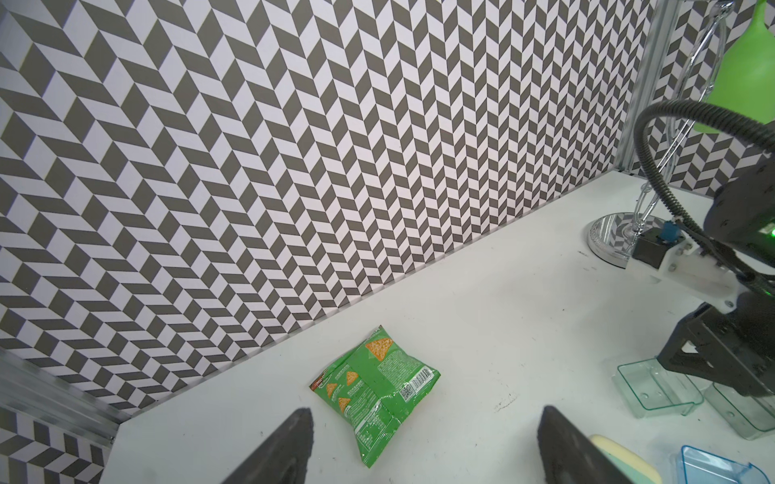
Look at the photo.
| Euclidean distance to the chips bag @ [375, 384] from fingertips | 280 millimetres |
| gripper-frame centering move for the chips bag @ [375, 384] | left: 44 millimetres; down: 208 millimetres |
